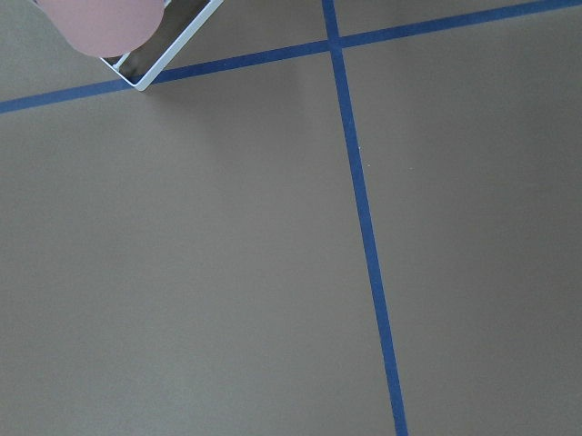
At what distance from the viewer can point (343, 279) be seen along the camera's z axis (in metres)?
0.359

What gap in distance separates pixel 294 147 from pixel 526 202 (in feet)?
0.652

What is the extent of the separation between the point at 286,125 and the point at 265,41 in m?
0.073

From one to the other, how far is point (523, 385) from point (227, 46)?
38.0 cm

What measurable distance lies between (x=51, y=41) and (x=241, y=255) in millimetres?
247

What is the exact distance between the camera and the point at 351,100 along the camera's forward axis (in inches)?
14.01

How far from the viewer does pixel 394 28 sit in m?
0.353

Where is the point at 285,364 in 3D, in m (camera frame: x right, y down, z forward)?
(-0.005, 0.123, 0.361)

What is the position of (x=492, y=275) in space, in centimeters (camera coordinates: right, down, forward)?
(16.8, 4.6, 35.4)

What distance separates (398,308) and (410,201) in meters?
0.091

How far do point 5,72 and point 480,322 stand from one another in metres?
0.460

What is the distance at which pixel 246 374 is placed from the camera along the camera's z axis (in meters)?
0.363

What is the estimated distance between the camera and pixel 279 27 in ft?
1.168

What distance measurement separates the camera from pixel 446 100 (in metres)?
0.353

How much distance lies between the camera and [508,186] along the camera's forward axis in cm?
35.2

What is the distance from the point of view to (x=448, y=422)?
35.8cm

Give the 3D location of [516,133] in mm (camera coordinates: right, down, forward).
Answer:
(187, -72, 351)

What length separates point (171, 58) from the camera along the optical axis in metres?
0.358
